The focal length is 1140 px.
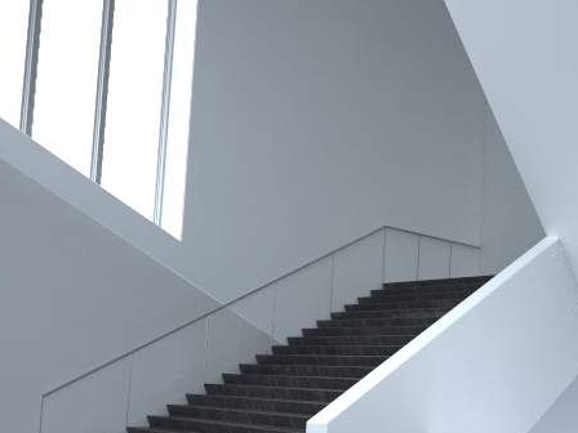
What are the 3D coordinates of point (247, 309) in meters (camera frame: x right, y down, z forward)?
(-0.68, 1.55, 19.00)

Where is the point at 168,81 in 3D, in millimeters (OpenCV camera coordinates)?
(-1924, -2164, 18683)

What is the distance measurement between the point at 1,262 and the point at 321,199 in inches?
264

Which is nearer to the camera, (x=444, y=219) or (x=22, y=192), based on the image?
(x=22, y=192)

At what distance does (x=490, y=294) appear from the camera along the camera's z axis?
13244 millimetres

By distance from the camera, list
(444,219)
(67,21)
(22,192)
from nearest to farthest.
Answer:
(22,192) → (67,21) → (444,219)

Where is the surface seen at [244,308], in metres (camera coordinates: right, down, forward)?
(-0.72, 1.52, 18.96)

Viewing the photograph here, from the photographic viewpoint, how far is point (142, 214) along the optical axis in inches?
719

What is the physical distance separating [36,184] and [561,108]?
7380 mm

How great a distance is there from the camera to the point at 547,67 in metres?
12.4

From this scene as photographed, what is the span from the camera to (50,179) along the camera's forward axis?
1627 cm

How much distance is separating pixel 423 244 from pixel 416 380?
448 inches

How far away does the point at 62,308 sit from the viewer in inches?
641

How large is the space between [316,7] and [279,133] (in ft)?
8.58

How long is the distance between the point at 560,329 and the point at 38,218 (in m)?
7.30

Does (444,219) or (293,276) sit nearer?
(293,276)

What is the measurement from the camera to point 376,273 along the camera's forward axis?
21.6 metres

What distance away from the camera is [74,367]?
16.4m

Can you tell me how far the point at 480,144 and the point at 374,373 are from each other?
14.1m

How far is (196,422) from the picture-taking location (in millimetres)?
15931

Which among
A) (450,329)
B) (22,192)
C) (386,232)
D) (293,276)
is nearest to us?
(450,329)

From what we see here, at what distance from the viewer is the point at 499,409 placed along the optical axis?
526 inches

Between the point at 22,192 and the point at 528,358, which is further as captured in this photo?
the point at 22,192
